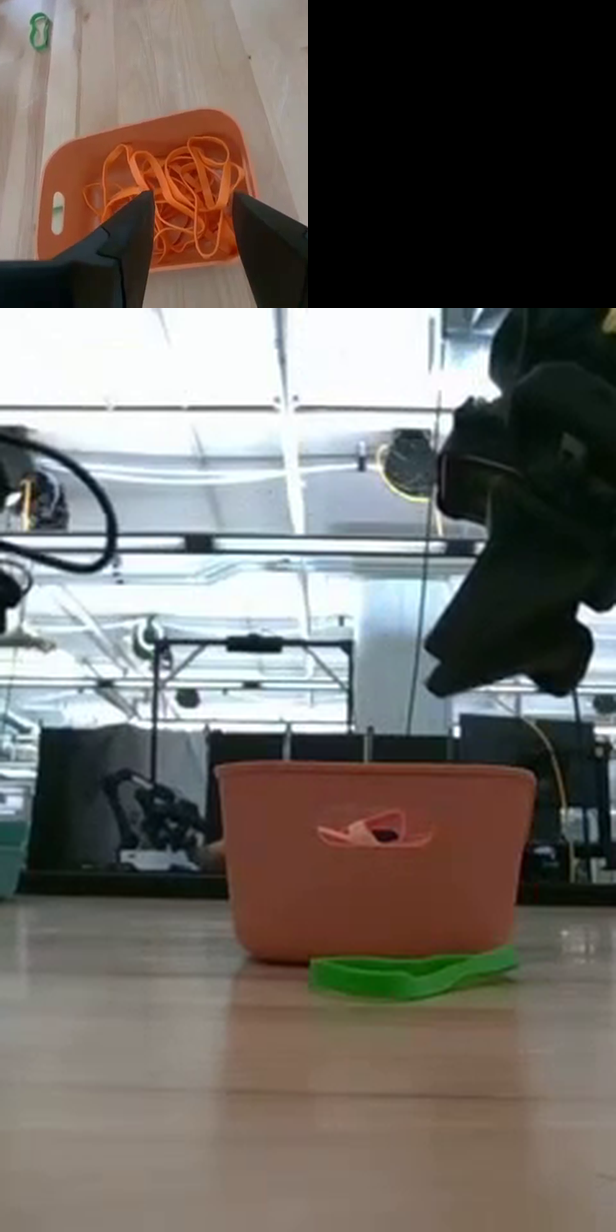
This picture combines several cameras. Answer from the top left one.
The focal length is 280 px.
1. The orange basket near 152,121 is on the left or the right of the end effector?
It's left for the orange basket near 152,121.
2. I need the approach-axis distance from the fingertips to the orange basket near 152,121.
Roughly 4.1 inches ahead of the tips.
